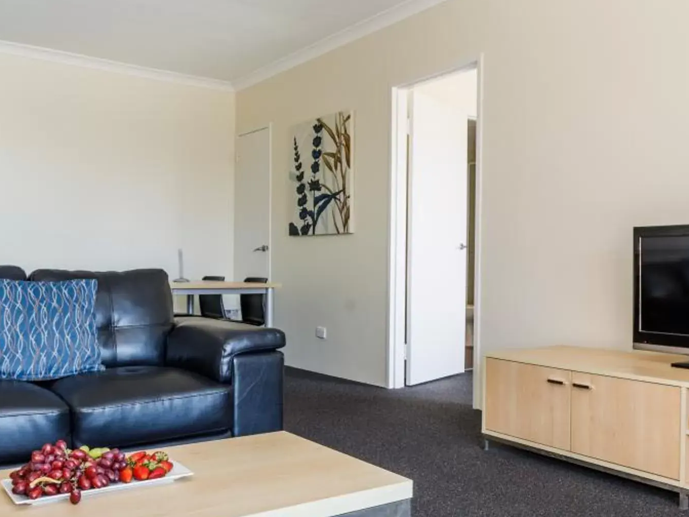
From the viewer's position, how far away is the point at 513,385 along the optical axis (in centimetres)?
326

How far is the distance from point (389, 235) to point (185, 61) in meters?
2.55

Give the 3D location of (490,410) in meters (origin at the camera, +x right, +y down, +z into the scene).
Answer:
(0.69, 0.71, 3.37)

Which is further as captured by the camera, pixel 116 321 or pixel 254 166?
pixel 254 166

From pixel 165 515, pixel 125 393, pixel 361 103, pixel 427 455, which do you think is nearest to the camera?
pixel 165 515

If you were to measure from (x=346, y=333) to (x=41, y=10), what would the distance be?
2.99 meters

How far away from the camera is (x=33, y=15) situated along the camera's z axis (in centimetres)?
513

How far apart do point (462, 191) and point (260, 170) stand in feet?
6.33

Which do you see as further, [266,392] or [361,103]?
[361,103]

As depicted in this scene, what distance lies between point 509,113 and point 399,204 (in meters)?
1.13

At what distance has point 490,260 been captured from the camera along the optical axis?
13.6ft

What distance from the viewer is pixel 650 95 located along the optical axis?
3.30m

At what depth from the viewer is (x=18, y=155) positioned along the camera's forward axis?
19.4 ft

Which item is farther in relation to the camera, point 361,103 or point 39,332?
point 361,103

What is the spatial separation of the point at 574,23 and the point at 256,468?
2863 millimetres

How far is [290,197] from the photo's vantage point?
605 centimetres

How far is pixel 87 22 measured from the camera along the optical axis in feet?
17.3

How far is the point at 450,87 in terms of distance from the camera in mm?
5292

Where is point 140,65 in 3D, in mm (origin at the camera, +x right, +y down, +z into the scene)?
(-1719, -1634, 6415)

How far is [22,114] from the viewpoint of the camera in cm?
594

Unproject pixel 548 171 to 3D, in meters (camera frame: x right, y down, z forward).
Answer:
(1.08, -0.45, 3.80)

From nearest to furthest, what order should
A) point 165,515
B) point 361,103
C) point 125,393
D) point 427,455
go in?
point 165,515 < point 125,393 < point 427,455 < point 361,103

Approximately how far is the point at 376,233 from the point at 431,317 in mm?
725
